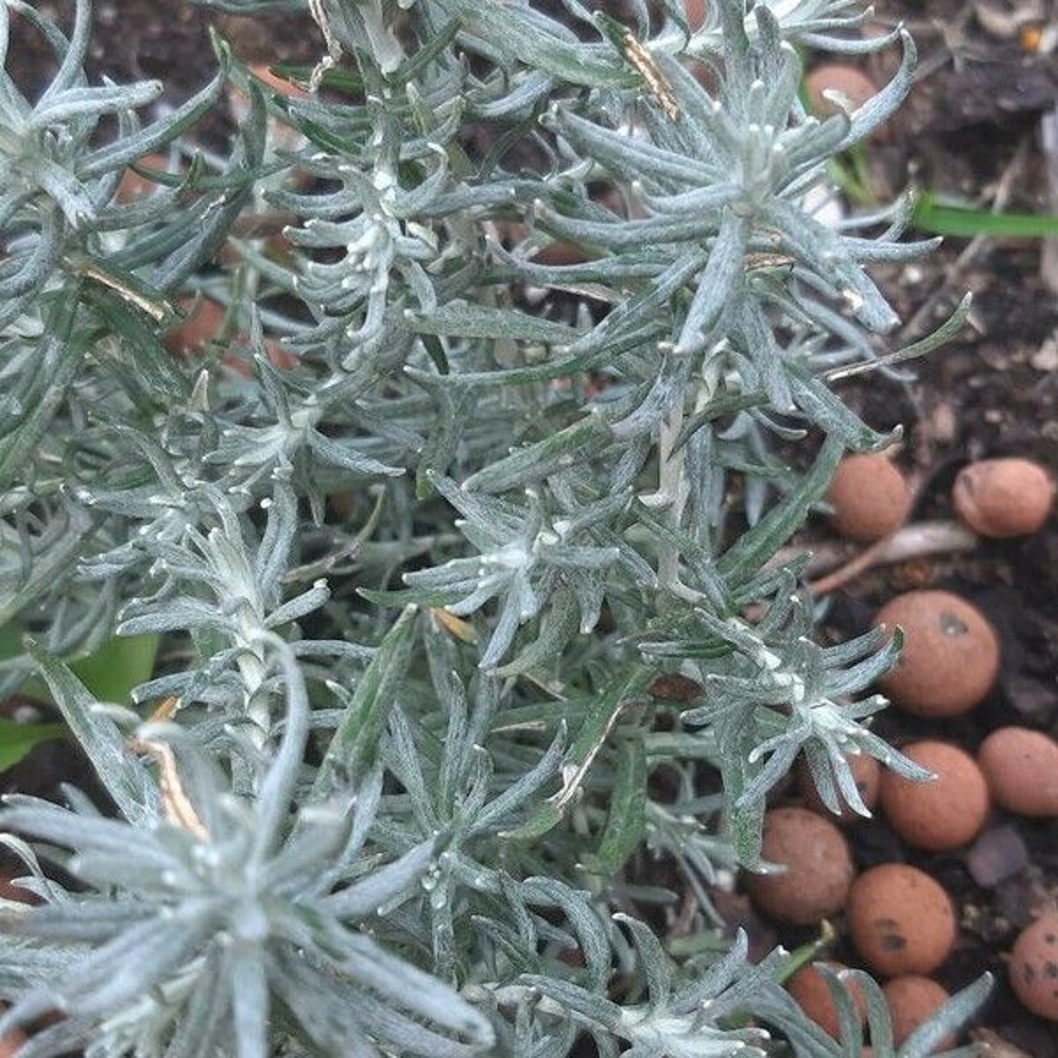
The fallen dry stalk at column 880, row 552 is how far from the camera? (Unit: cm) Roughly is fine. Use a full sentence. From the viewpoint of this photo, the fallen dry stalk at column 880, row 552 is 27cm away.
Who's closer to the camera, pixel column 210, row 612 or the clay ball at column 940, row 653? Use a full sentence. In this photo, of pixel column 210, row 612 and the clay ball at column 940, row 653, the one closer to the camera is pixel column 210, row 612.
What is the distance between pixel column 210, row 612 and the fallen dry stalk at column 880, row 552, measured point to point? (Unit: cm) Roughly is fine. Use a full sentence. A straight line from pixel column 210, row 612 to the fallen dry stalk at column 880, row 552 would be 11cm long.
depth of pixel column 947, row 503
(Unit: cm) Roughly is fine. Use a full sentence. In this image, the depth of pixel column 947, row 503 is roughly 27cm.
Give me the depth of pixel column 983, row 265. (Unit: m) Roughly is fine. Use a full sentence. From where the picture was taken, pixel column 983, row 265 is about 0.28m away.
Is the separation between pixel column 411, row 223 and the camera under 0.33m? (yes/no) yes
